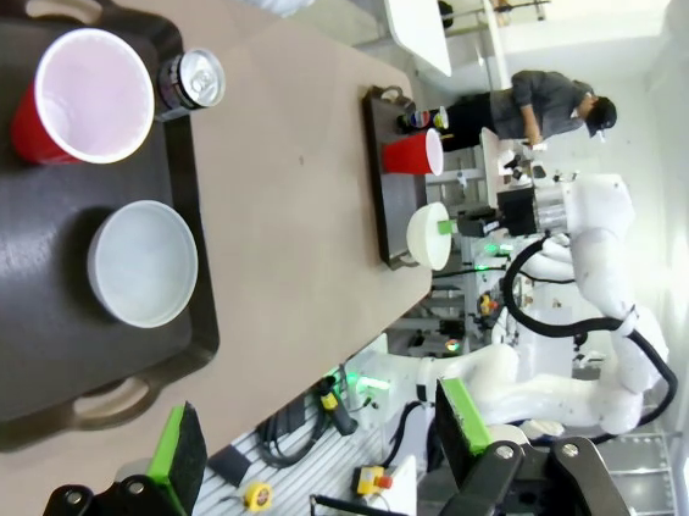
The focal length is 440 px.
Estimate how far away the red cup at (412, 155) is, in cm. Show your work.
True span ≈ 8.1 cm
Opposite edges: (411, 135), (414, 173)
Apparent span = √((414 − 411)² + (173 − 135)²) = 38 px
Distance from the camera = focal length × true span / apparent span = 440 × 8.1 / 38 = 93.8 cm
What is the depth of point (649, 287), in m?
3.858
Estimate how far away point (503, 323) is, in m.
2.783
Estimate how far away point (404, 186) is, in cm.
103.8
